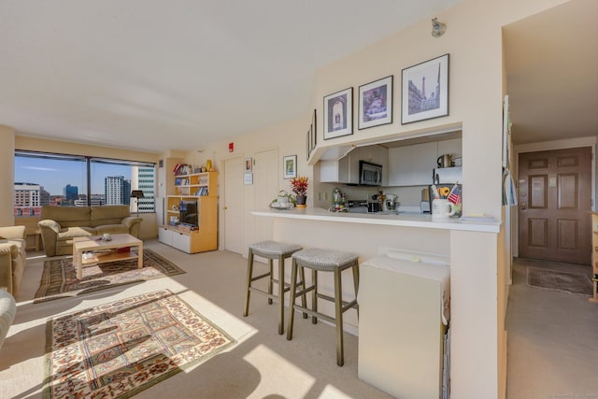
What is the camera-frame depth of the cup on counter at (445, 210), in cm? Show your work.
Opposite edges: (431, 209), (456, 209)
Physical size across the view ≈ 15.8 cm
Apparent size = 456 - 431 = 25 px
Focal length ≈ 250 px
Depth = focal length · physical size / apparent size = 250 · 15.8 / 25 = 158.0 cm
